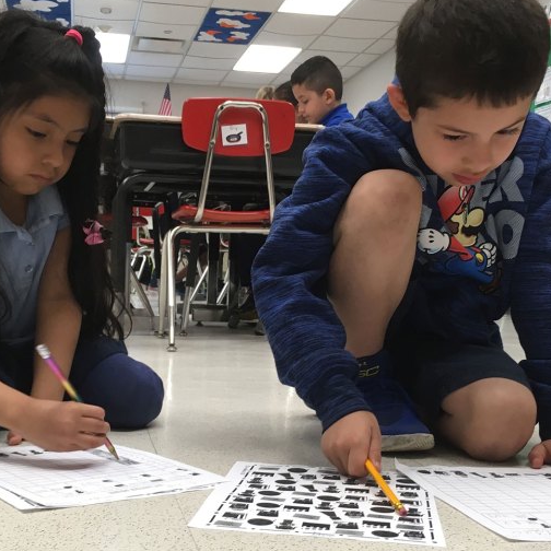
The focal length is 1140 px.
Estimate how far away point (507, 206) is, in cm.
129.5
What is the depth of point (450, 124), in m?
1.115
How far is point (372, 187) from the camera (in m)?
1.227
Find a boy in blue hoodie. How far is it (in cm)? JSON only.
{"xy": [436, 254], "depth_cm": 130.7}
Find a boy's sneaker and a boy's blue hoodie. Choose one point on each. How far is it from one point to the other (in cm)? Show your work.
Boy's sneaker: at (391, 407), depth ≈ 132.4 cm
Boy's blue hoodie: at (449, 267), depth ≈ 132.2 cm
Gap across the image ≈ 17.6 cm
Depth gap = 132.4 - 132.2 = 0.2 cm
Total distance = sqrt(gap across the image^2 + depth gap^2) = sqrt(17.6^2 + 0.2^2) = 17.6 cm
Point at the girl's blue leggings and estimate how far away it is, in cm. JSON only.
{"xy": [13, 368], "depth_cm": 145.7}
